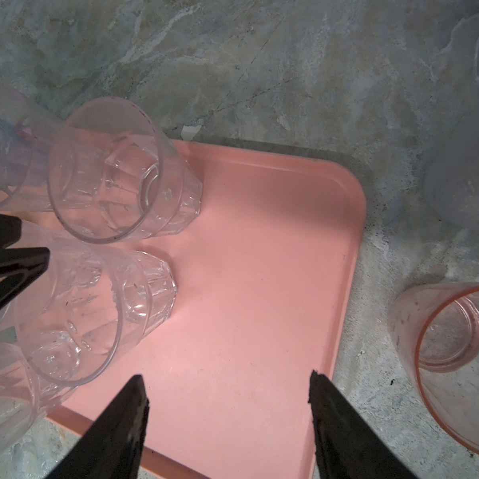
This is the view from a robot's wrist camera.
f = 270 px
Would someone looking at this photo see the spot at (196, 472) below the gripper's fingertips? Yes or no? Yes.
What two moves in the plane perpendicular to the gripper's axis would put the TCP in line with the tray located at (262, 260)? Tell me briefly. You'd move 3.2 cm right and 3.0 cm down.
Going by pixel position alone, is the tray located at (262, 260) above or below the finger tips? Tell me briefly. In the camera image, the tray located at (262, 260) is above the finger tips.
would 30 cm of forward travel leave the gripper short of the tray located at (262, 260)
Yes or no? No.
